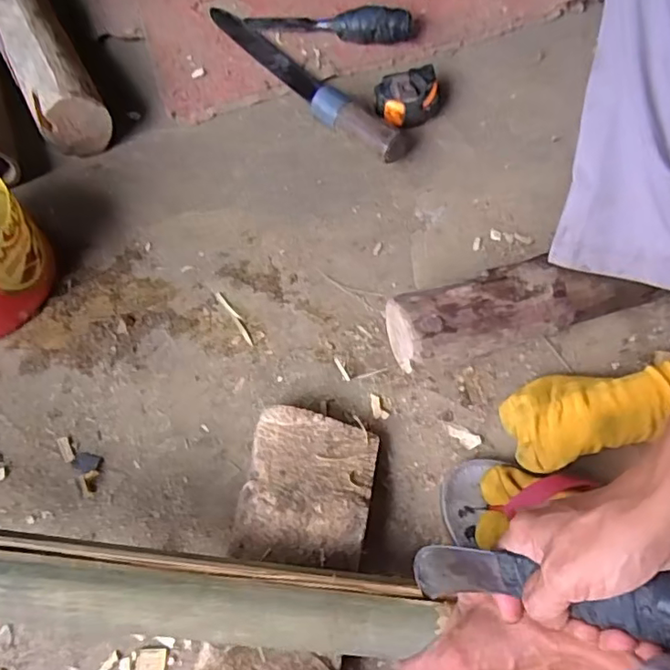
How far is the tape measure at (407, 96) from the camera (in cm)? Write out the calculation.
Opposite edges: (374, 95), (441, 96)
True size across the line of sight: about 7.5 cm
Size in pixels = sqrt((441 - 374)^2 + (96 - 95)^2) = 67 px
Focal length: about 570 px
Depth = focal length * true size / size in pixels = 570 * 7.5 / 67 = 63.8 cm
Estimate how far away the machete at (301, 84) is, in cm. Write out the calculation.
Opposite edges: (210, 14), (405, 154)
True size across the line of sight: about 27.1 cm
Size in pixels = sqrt((405 - 210)^2 + (154 - 14)^2) = 240 px
Depth = focal length * true size / size in pixels = 570 * 27.1 / 240 = 64.4 cm
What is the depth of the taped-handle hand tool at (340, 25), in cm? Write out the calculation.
Opposite edges: (247, 24), (419, 24)
True size across the line of sight: about 20.2 cm
Size in pixels = 419 - 247 = 172 px
Depth = focal length * true size / size in pixels = 570 * 20.2 / 172 = 66.9 cm
